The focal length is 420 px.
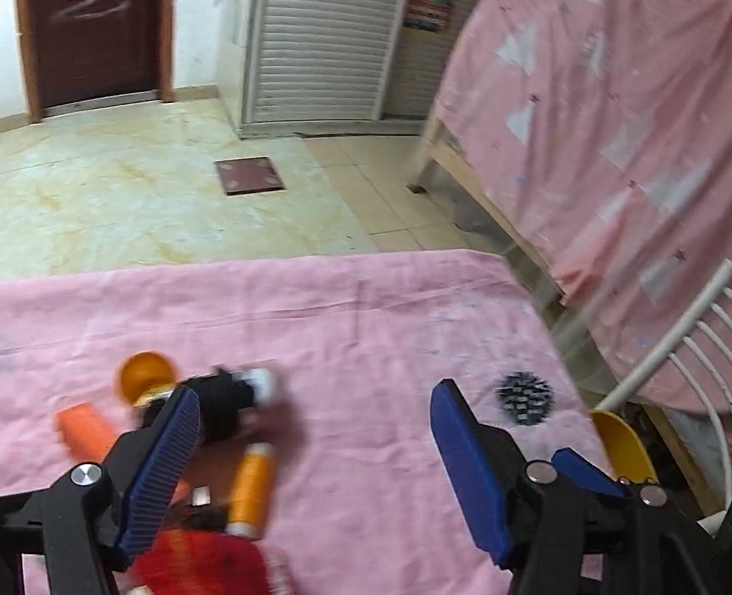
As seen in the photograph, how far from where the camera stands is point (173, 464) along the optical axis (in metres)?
0.089

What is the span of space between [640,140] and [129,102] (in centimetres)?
252.7

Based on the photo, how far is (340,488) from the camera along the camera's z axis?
9.26 inches

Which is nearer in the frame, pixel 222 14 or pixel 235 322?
pixel 235 322

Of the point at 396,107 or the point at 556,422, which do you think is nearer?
the point at 556,422

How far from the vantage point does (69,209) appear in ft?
4.384

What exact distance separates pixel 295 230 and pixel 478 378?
1324 millimetres

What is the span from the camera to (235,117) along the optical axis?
1.912 m

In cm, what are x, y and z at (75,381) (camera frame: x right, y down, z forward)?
(-19.1, 5.8, 22.6)

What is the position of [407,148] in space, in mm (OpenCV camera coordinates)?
(246, -824, 2228)

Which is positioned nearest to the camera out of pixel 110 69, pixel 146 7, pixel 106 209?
pixel 106 209

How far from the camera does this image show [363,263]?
0.355 meters

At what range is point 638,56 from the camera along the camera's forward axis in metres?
0.943

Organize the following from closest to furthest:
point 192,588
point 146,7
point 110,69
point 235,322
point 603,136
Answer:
point 192,588 → point 235,322 → point 603,136 → point 146,7 → point 110,69

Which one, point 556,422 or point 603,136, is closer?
point 556,422

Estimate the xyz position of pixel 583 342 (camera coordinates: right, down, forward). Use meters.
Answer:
(0.716, 0.149, 1.235)

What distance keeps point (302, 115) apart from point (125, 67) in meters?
1.122

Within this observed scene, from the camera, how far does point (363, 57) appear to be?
187.0cm

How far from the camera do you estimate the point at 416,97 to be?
7.342ft

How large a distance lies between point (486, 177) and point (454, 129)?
26.5 centimetres

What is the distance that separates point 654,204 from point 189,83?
2418mm

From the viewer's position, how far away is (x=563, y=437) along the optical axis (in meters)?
0.296

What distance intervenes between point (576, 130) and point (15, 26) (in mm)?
2659
